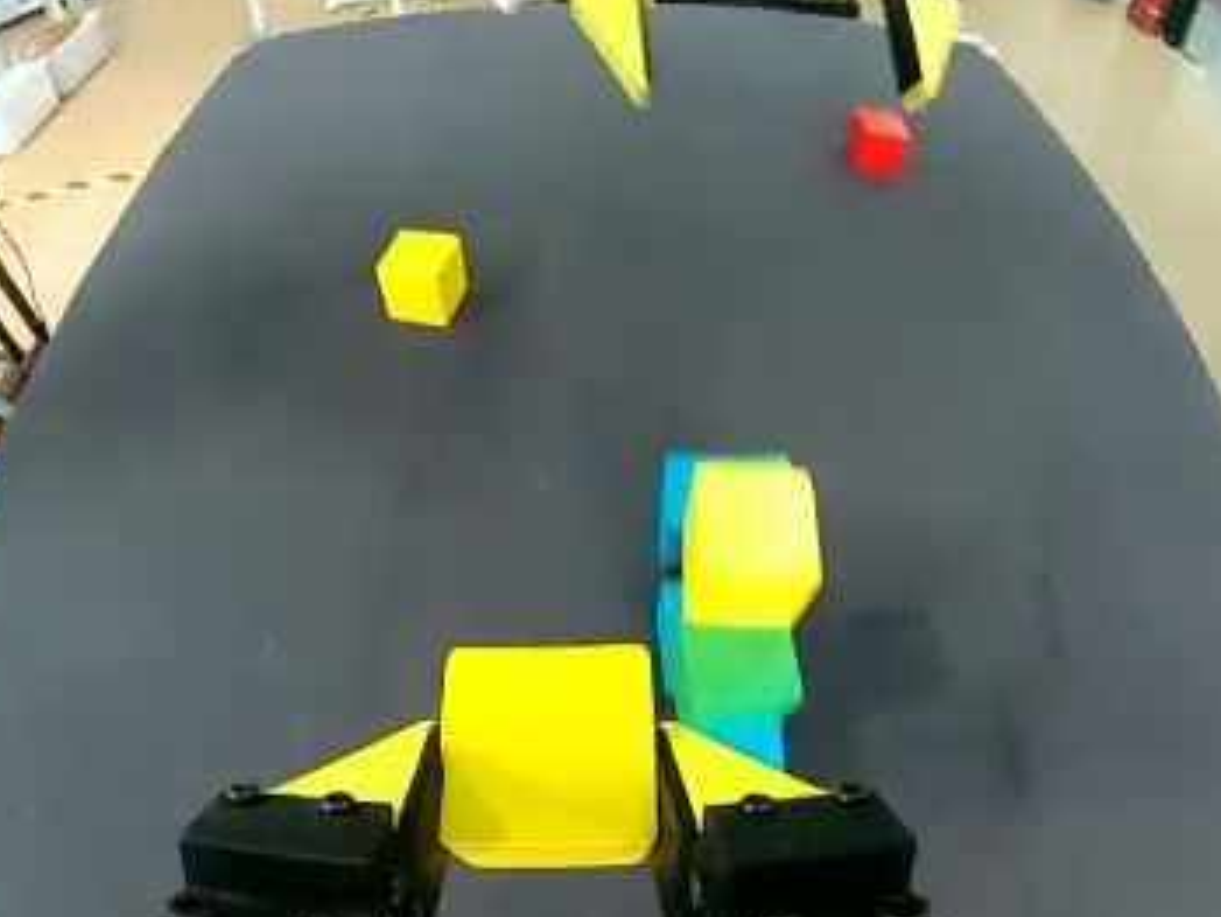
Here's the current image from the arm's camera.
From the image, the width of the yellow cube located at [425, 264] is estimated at 1.6 inches.
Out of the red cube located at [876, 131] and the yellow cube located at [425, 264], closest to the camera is the yellow cube.
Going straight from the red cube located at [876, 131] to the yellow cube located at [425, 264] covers 10.8 inches.
